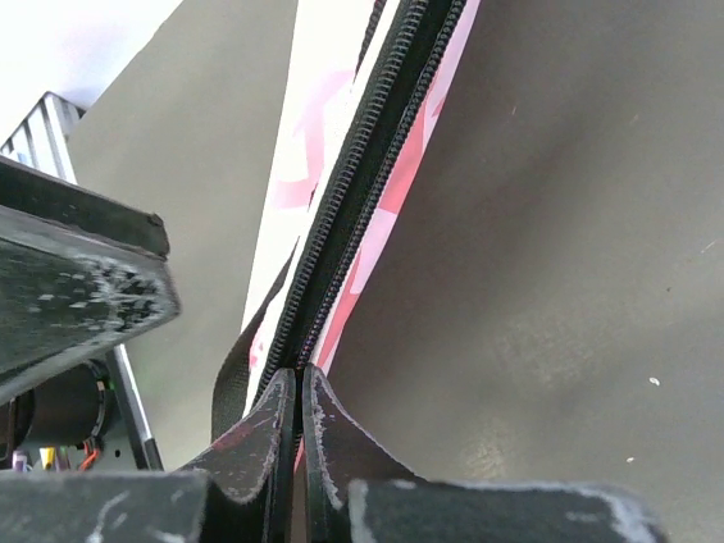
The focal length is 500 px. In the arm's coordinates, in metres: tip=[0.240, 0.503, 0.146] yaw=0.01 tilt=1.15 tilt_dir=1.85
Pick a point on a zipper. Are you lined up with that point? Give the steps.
Zipper: pixel (414, 45)
Where the gripper would land if it went straight down: (429, 394)
Offset right in the image ~ 0.045 m (as if seen from straight overhead; perspective puts the point's pixel left of the landing spot)
Offset up in the image ~ 0.080 m
Image right, in the arm's axes = (cos(yaw), sin(yaw)) = (cos(0.01), sin(0.01)) = (1.000, 0.010)
Image up, in the arm's axes = (-sin(yaw), cos(yaw)) = (-0.010, 1.000)
Move = offset right * image right + offset up * image up = 0.045 * (1.000, 0.010) + 0.080 * (-0.010, 1.000) = (0.044, 0.080) m
Goal = tip + move = (0.240, 0.503) + (0.044, 0.080) = (0.284, 0.583) m
Length of the move = sqrt(0.044**2 + 0.080**2) = 0.091 m
Lined up (within 0.02 m)? 0.091 >= 0.02, so no
